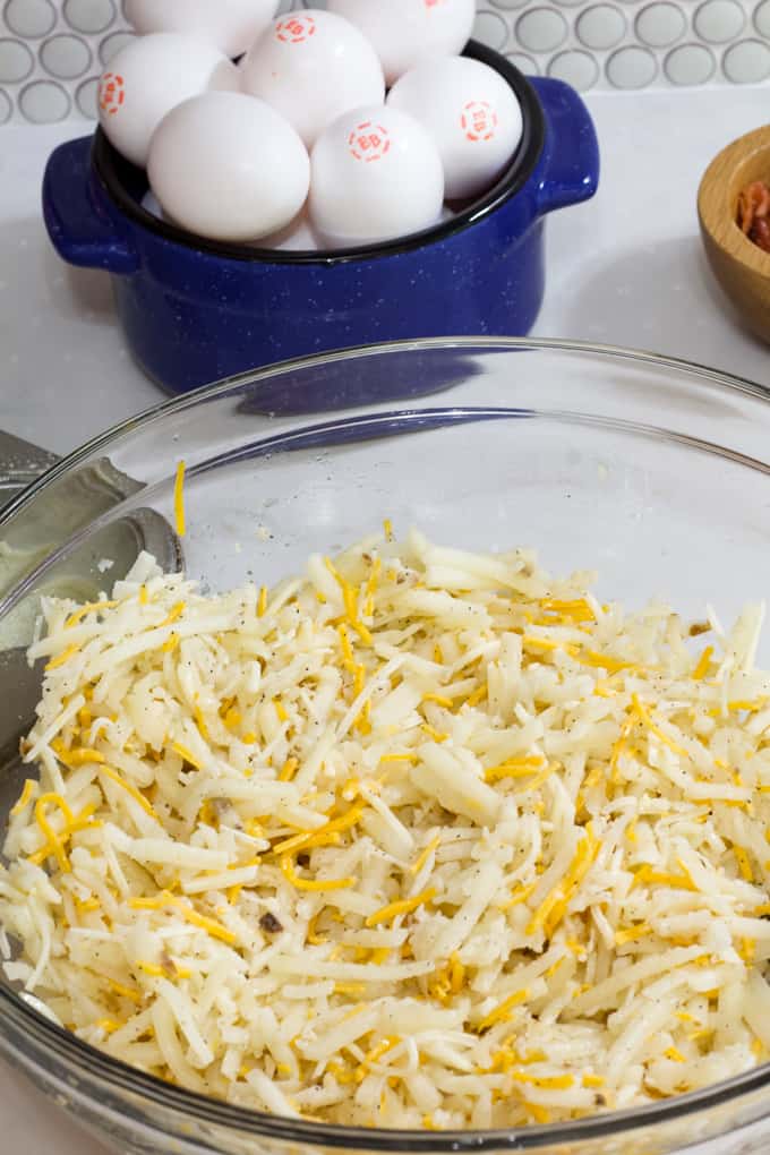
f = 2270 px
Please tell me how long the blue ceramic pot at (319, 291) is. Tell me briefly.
My estimate is 17.3 centimetres.
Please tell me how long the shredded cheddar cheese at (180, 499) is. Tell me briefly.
My estimate is 2.2 centimetres.
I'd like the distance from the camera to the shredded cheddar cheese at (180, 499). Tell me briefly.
Somewhere near 66.5 centimetres.
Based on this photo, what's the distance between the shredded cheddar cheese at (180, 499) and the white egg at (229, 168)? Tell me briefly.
Looks like 12.0 centimetres.
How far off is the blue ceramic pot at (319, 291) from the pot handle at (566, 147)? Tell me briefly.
Straight line: 11.3 centimetres.
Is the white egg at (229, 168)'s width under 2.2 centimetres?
No
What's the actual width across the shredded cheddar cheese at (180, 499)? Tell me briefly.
It measures about 0.3 centimetres.
